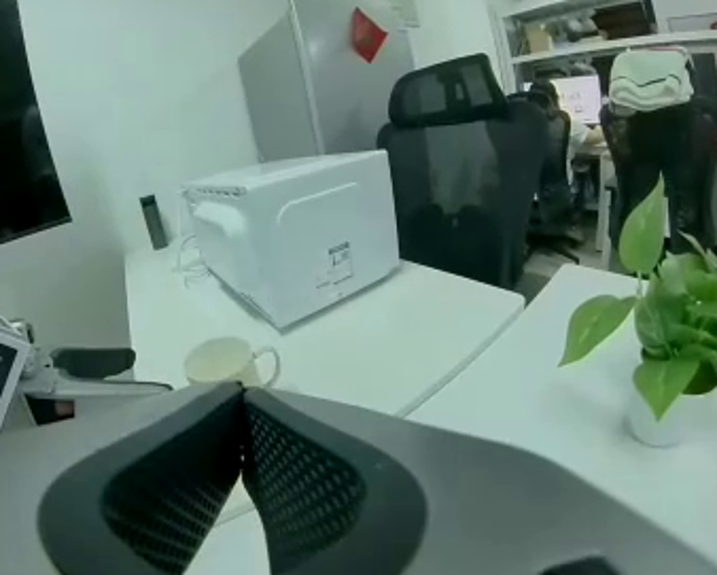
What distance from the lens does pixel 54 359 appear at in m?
0.21

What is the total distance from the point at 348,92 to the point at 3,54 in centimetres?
102.0

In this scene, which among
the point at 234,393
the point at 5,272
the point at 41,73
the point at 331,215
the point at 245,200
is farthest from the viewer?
the point at 5,272

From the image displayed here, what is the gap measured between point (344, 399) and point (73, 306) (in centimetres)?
127.0

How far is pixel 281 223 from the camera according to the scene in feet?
1.55

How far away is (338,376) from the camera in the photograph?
0.44 meters

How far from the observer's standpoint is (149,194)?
1063 millimetres

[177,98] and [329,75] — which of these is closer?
[329,75]

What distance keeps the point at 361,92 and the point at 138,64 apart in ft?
2.94

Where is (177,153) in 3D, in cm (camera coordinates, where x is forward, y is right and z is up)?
(108.4, -72.2, 54.6)

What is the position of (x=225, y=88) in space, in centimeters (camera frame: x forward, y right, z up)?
(112.6, -52.8, 86.4)

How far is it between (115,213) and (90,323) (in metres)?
0.51

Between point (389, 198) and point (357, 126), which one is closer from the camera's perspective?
point (389, 198)

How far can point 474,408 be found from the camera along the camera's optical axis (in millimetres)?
383

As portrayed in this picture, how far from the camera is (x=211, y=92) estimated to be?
109.0cm

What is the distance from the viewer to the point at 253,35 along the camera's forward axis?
3.678 ft

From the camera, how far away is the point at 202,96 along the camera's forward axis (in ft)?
3.52

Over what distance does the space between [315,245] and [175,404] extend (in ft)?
1.49

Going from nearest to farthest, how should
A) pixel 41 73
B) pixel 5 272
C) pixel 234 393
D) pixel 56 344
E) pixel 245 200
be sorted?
pixel 234 393, pixel 245 200, pixel 41 73, pixel 5 272, pixel 56 344

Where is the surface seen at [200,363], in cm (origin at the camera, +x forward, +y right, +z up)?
(33.2, -17.1, -9.3)

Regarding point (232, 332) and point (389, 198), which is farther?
point (389, 198)

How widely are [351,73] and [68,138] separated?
1.09 meters

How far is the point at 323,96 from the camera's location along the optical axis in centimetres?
90.1
